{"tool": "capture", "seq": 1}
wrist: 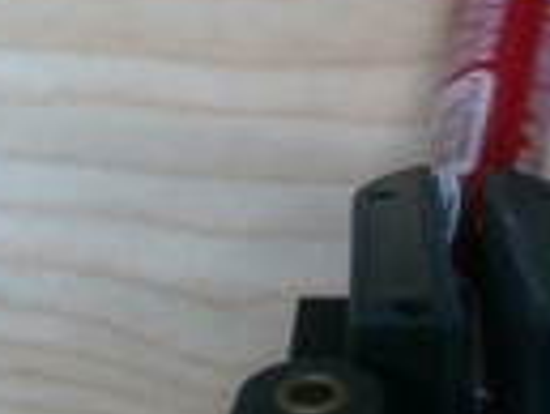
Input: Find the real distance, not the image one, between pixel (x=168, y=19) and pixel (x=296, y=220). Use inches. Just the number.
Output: 1.6
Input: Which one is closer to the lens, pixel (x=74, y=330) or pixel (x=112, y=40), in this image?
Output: pixel (x=74, y=330)
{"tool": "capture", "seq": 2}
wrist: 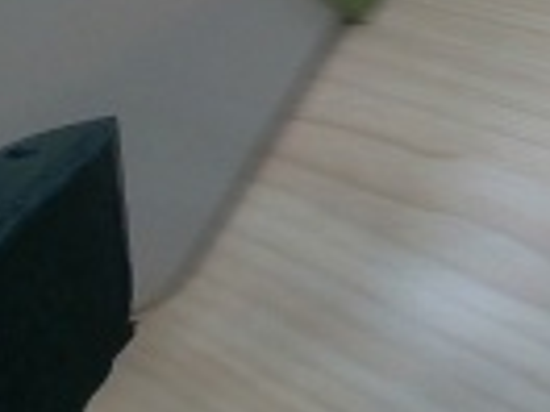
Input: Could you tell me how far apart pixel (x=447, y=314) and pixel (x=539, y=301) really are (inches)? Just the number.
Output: 0.8
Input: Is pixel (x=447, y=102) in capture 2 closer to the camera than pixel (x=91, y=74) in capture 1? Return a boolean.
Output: false
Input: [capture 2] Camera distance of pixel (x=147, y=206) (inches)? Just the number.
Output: 8.3
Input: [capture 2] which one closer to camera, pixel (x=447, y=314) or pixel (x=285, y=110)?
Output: pixel (x=447, y=314)
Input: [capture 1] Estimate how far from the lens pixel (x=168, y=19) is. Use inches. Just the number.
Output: 5.8
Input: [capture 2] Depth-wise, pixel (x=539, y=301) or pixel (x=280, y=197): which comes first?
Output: pixel (x=539, y=301)
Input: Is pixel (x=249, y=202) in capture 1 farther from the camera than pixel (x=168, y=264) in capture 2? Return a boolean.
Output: false
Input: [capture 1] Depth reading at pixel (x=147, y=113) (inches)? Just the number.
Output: 5.5
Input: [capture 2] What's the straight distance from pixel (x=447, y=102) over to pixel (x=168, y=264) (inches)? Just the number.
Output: 3.3
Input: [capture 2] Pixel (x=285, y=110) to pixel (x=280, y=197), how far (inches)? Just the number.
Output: 1.1
